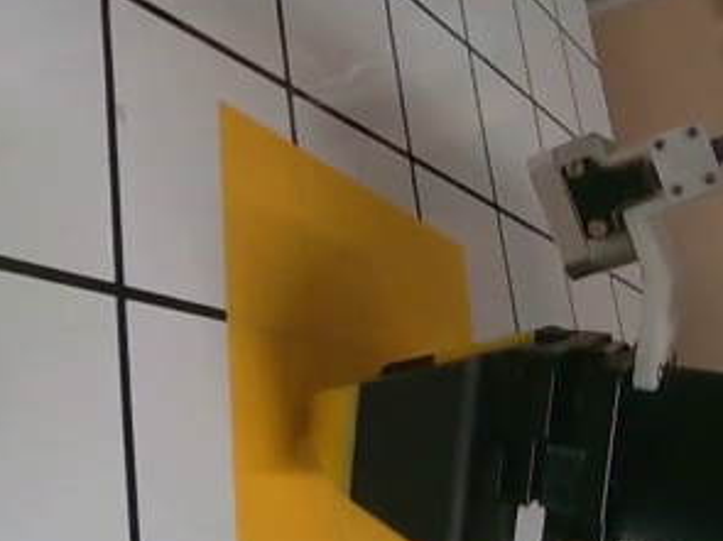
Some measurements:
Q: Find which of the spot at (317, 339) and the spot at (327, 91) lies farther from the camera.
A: The spot at (327, 91)
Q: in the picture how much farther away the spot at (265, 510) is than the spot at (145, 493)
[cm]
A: Approx. 4.3 centimeters
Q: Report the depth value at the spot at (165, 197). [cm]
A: Approx. 29.3 centimeters
